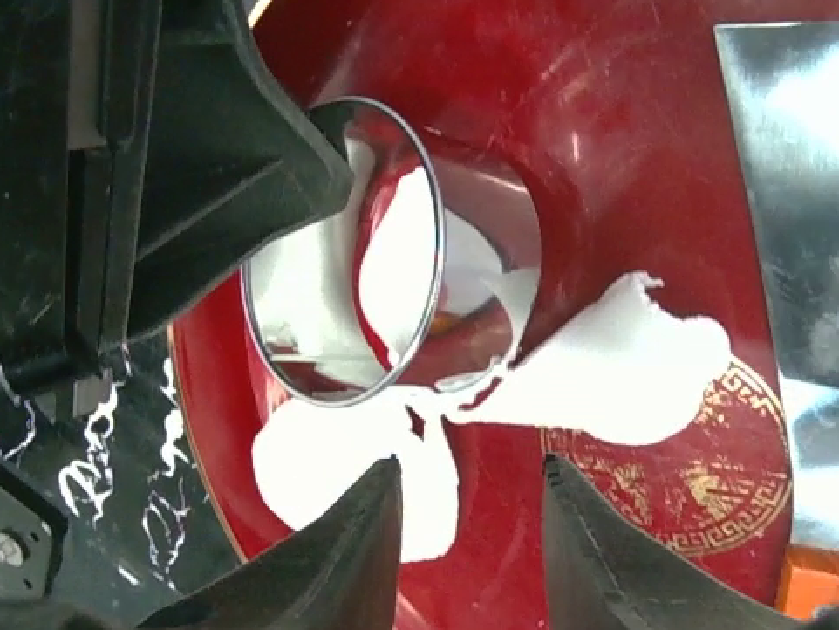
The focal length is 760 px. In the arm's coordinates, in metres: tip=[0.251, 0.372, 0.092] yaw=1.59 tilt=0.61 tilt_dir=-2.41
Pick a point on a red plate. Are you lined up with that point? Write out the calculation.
Red plate: pixel (538, 53)
Going straight down, the gripper lands at: (551, 345)
Gap right in the image ≈ -0.007 m
Gap up in the image ≈ 0.073 m
Image right, in the arm's axes = (cos(yaw), sin(yaw)) = (cos(1.59), sin(1.59)) = (-0.019, 1.000)
Image up, in the arm's axes = (-sin(yaw), cos(yaw)) = (-1.000, -0.019)
Move = gap right × image right + gap up × image up = -0.007 × (-0.019, 1.000) + 0.073 × (-1.000, -0.019) = (-0.073, -0.008) m
Goal = tip + move = (0.251, 0.372) + (-0.073, -0.008) = (0.178, 0.364) m
Length of the move = √((-0.073)² + (-0.008)²) = 0.073 m
Lined up (within 0.02 m)? 0.073 ≥ 0.02, so no
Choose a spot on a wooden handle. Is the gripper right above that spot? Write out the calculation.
Wooden handle: pixel (825, 576)
Going straight down, the gripper lands at: (551, 345)
Gap right in the image ≈ 0.077 m
Gap up in the image ≈ -0.050 m
Image right, in the arm's axes = (cos(yaw), sin(yaw)) = (cos(1.59), sin(1.59)) = (-0.019, 1.000)
Image up, in the arm's axes = (-sin(yaw), cos(yaw)) = (-1.000, -0.019)
Move = gap right × image right + gap up × image up = 0.077 × (-0.019, 1.000) + (-0.050) × (-1.000, -0.019) = (0.049, 0.078) m
Goal = tip + move = (0.251, 0.372) + (0.049, 0.078) = (0.300, 0.450) m
Length of the move = √(0.049² + 0.078²) = 0.092 m
Lined up (within 0.02 m)? 0.092 ≥ 0.02, so no
